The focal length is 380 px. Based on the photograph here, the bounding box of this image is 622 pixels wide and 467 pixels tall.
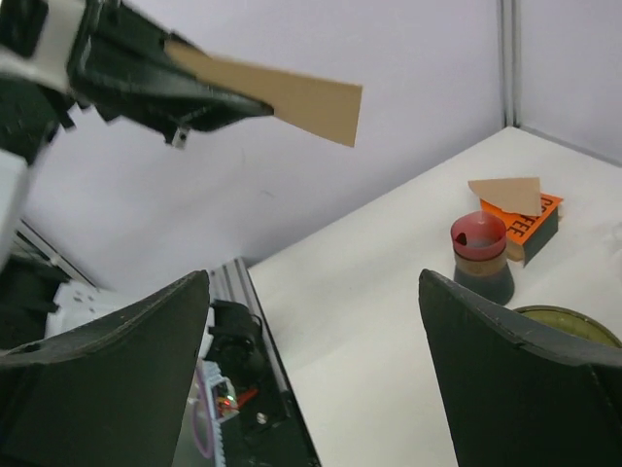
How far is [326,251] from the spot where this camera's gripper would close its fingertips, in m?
0.647

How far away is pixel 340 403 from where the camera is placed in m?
0.547

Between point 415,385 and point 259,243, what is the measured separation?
18.99 inches

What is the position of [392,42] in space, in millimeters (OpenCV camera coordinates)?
(150, -377, 737)

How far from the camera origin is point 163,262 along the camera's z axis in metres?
0.826

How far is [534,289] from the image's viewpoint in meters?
0.571

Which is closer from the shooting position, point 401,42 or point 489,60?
point 401,42

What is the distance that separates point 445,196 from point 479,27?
0.354m

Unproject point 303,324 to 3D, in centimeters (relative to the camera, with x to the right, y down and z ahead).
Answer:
(-2.0, 15.7, 67.7)

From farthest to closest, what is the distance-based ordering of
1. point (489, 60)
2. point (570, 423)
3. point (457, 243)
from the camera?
point (489, 60) → point (457, 243) → point (570, 423)

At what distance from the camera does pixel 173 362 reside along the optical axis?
0.112 meters

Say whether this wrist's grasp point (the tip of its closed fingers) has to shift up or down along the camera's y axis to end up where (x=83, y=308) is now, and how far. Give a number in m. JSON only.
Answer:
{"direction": "down", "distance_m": 0.070}

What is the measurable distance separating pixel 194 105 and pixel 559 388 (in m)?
0.278

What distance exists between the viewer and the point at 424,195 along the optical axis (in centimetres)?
81.7

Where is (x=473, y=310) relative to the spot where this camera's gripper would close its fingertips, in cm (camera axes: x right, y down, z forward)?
(4.3, 0.3, -5.1)

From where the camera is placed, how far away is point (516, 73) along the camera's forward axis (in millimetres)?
833

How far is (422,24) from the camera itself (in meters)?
0.738

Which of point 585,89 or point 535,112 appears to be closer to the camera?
point 585,89

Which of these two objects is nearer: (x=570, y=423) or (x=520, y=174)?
(x=570, y=423)

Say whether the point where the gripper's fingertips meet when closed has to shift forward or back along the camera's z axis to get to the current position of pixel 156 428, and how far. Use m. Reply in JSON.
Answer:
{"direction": "back", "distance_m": 0.049}

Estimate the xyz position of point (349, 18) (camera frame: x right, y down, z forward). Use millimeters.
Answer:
(62, -396, 689)

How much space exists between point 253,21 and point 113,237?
48.9 centimetres

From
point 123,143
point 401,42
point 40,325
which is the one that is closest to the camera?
point 40,325

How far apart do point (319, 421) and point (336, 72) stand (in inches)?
24.14

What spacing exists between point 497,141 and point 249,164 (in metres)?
0.566

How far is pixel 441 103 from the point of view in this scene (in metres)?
0.845

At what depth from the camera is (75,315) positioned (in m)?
0.440
